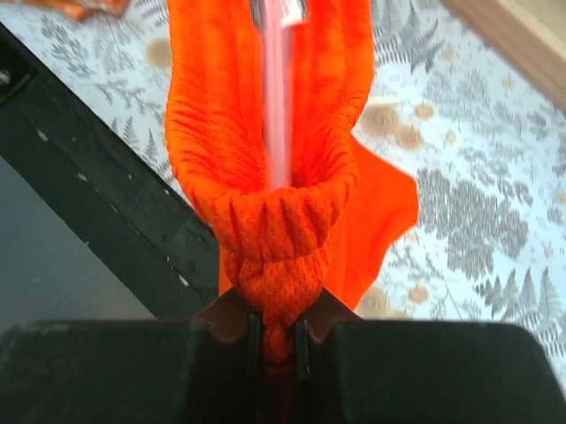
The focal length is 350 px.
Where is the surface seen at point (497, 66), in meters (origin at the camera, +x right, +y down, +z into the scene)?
(0.264, -0.184, 0.424)

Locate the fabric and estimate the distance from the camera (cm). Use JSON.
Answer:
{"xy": [283, 238], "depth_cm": 8.2}

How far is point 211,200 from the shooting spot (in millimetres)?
84

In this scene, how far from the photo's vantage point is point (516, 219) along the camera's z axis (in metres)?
0.41

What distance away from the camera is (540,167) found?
41.0 cm

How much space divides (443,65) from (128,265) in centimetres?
45.8

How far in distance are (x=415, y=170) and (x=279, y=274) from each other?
1.232 feet

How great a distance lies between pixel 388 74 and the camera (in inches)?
16.88

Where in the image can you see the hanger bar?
(277, 115)

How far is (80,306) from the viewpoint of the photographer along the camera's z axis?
417mm

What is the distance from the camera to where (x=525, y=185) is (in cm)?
40.9

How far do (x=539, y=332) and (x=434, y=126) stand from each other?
0.877ft

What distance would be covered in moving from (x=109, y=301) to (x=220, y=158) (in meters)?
0.38

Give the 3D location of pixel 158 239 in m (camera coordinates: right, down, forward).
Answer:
(-0.151, 0.029, 0.421)

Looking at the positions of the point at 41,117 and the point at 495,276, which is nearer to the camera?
the point at 495,276

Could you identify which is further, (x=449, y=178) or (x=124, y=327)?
(x=449, y=178)

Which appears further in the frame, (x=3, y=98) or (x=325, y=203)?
(x=3, y=98)

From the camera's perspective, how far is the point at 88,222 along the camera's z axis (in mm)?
426

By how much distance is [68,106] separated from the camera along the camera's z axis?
444 millimetres
